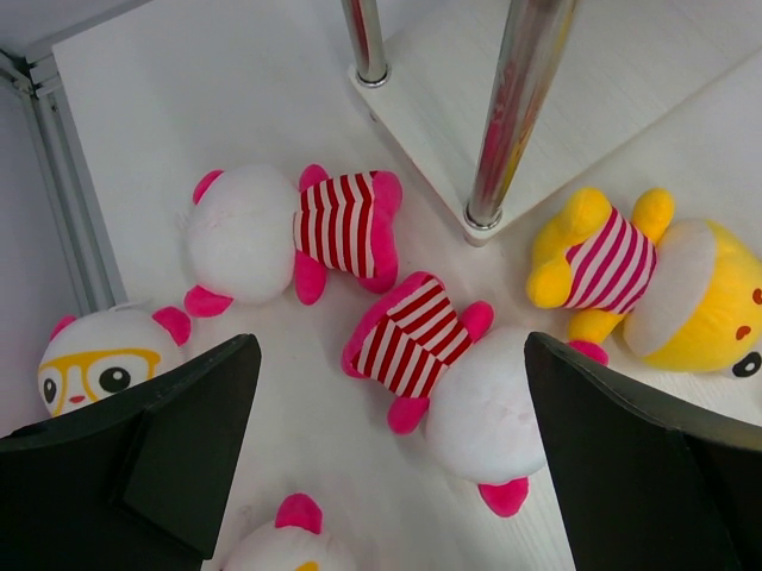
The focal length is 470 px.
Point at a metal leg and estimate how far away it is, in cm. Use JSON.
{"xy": [538, 24], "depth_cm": 15.8}
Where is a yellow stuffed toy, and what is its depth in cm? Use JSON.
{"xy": [681, 282], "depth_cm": 33.8}
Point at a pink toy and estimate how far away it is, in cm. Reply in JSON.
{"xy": [260, 234], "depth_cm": 37.4}
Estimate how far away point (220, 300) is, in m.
0.392
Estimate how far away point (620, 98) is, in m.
0.378
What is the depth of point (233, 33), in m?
0.502
